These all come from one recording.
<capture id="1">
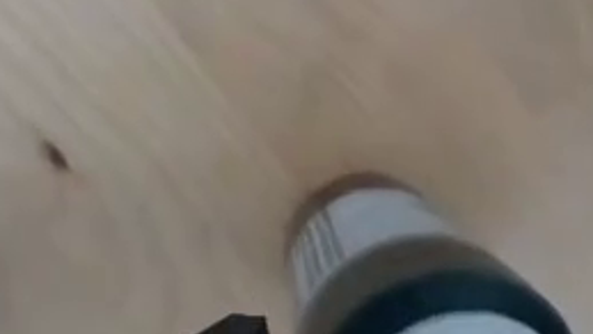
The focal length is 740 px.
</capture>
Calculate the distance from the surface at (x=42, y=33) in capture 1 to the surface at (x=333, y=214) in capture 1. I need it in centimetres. 6.4 cm.
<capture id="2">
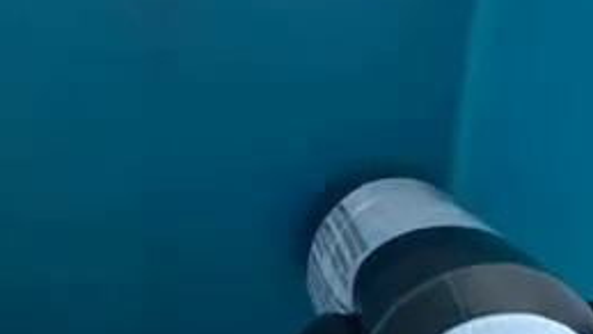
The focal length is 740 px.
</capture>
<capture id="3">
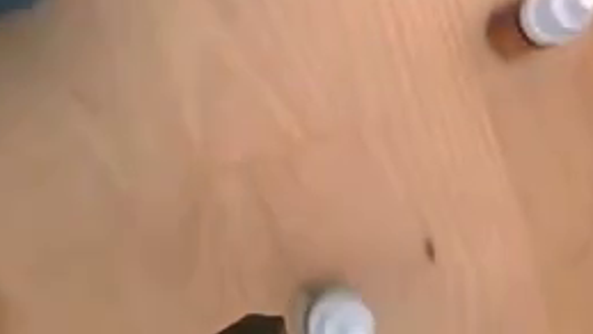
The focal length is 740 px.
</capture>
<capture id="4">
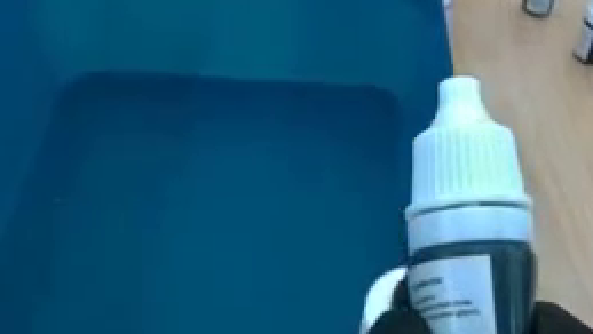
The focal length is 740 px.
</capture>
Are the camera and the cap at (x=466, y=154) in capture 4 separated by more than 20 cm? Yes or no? No.
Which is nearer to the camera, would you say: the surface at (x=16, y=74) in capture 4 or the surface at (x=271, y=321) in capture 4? The surface at (x=271, y=321) in capture 4.
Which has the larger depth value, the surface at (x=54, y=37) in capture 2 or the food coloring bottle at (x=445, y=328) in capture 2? The surface at (x=54, y=37) in capture 2.
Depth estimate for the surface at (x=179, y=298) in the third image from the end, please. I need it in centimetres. 15.1 cm.
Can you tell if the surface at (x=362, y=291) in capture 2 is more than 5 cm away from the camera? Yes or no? Yes.
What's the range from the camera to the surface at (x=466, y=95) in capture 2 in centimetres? 14.9 cm.
